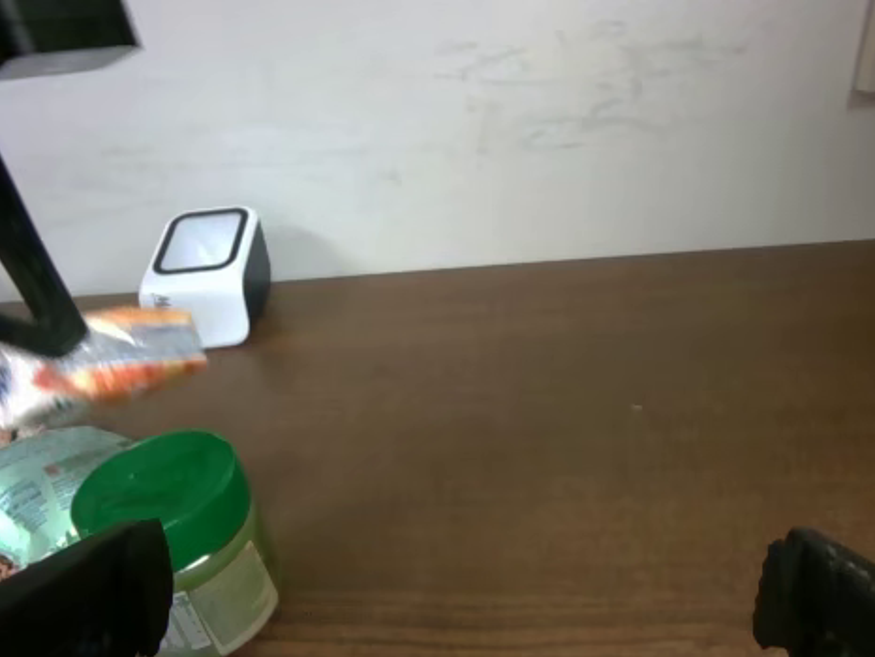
Once the photo is flipped left to right, which side of the frame holds the green lid, left or right?
Right.
Turn this photo 90° to the right: does the pale blue-green packet at 0,498 end up below or above the green lid?
Above.
Should a hand pushing the pale blue-green packet at 0,498 toward the gripper rest on its right side, camera's view?
No.
